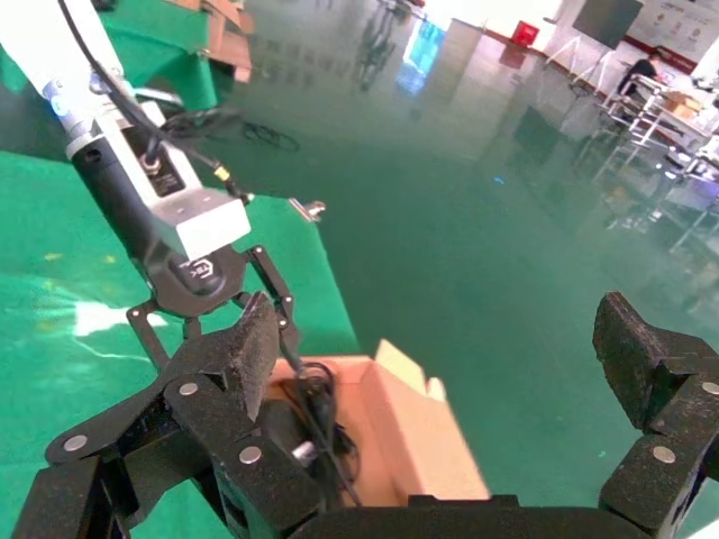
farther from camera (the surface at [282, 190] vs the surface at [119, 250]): The surface at [282, 190]
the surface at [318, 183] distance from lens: 224.5 centimeters
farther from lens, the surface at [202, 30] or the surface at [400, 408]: The surface at [202, 30]
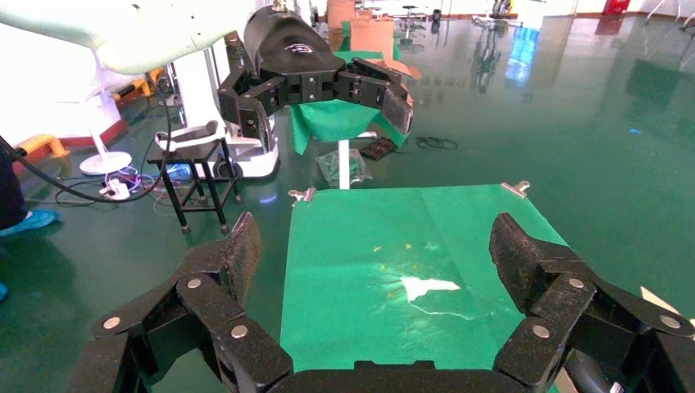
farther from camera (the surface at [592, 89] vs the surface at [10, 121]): The surface at [592, 89]
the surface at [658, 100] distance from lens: 302.7 centimeters
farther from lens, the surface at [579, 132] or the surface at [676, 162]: The surface at [579, 132]
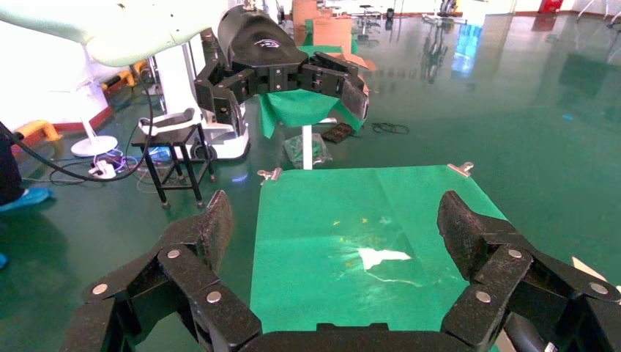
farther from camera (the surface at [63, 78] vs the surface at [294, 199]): The surface at [63, 78]
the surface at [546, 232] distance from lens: 147.5 centimeters
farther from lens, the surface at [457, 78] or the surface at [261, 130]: The surface at [457, 78]
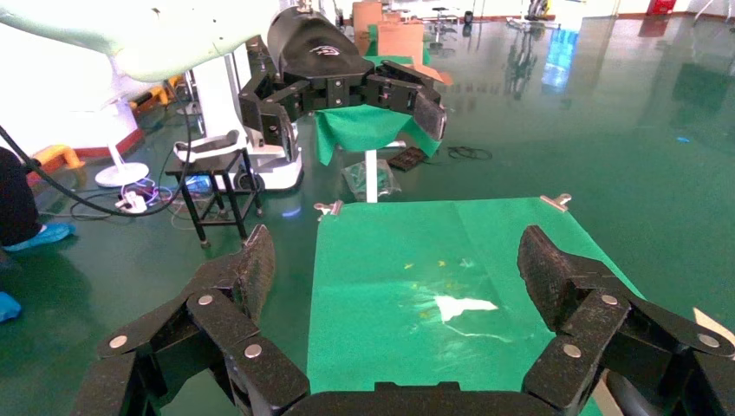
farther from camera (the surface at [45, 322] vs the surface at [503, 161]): The surface at [503, 161]
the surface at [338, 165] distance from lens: 224.6 centimeters
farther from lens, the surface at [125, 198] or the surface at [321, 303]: The surface at [125, 198]
